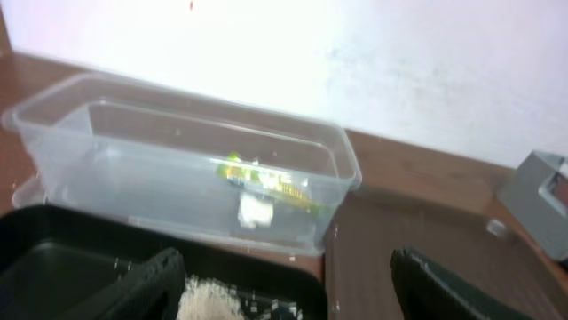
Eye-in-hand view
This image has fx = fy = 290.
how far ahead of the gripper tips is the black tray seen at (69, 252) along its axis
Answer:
~12.2 cm
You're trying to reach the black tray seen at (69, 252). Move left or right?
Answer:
Left
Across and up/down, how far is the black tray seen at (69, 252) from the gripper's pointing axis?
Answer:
Left by 19.4 cm, down by 11.4 cm
